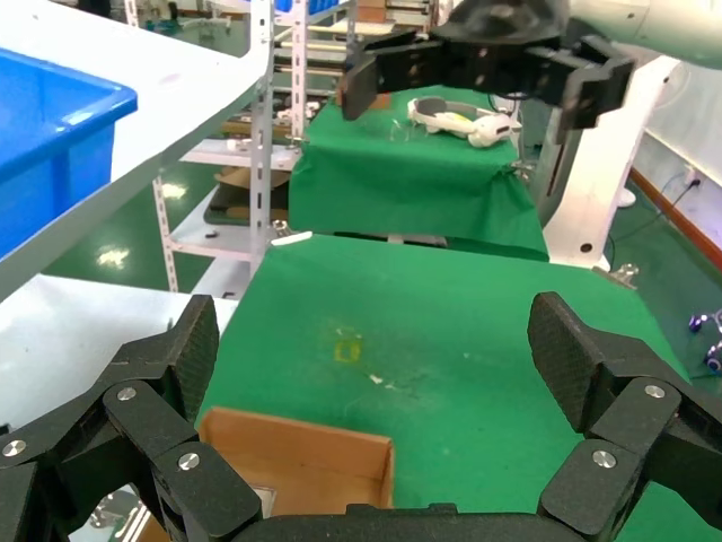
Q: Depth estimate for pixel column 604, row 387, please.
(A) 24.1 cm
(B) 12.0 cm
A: B
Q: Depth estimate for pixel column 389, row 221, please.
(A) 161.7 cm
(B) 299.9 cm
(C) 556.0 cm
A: A
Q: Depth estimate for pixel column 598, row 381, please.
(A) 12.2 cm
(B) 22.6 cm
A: A
